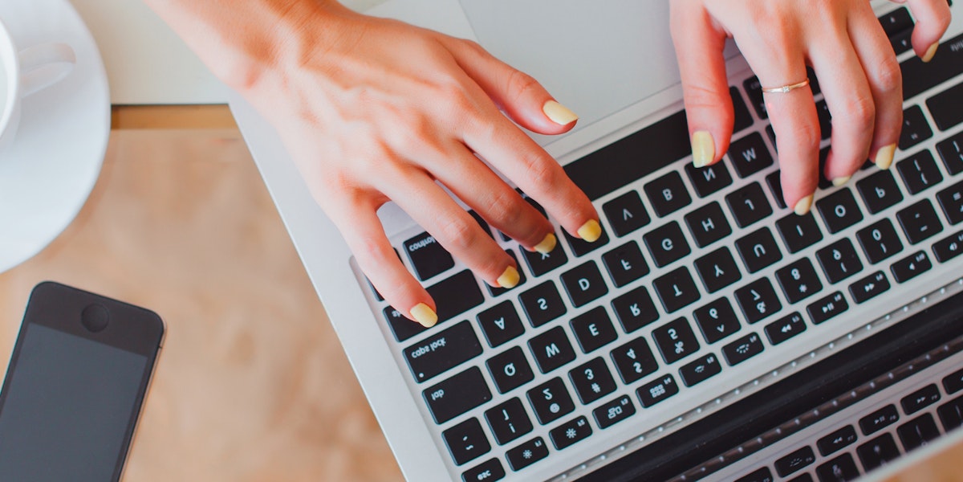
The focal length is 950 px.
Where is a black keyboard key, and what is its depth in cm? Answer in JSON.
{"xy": [442, 351], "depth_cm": 38.0}
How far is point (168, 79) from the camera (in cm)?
43.0
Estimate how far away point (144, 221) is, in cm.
45.3
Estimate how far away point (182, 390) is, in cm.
45.0
